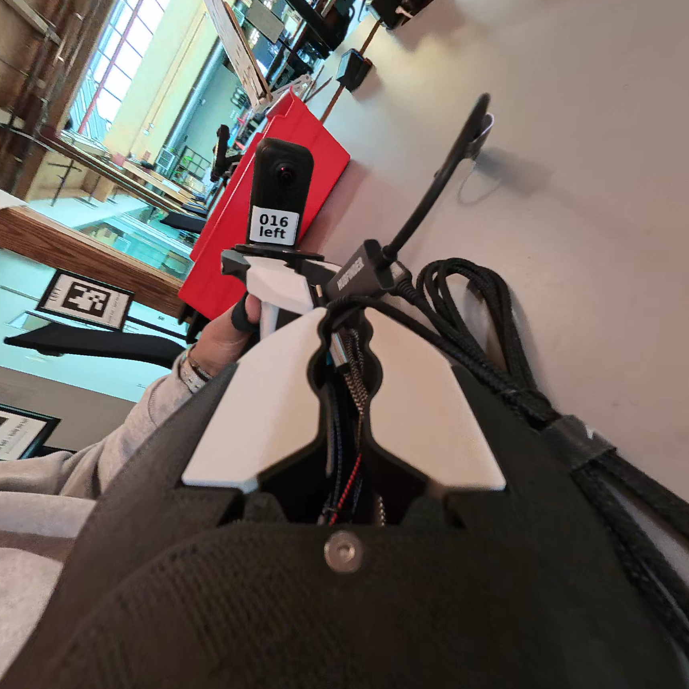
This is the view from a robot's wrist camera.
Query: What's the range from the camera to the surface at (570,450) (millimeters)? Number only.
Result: 102
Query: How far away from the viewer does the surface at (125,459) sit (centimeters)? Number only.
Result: 33.4
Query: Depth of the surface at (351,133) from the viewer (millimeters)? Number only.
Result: 458
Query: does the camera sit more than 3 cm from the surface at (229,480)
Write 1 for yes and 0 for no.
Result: 1
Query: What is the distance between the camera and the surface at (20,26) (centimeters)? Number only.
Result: 374.9
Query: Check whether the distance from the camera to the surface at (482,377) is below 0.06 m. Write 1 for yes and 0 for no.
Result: 0
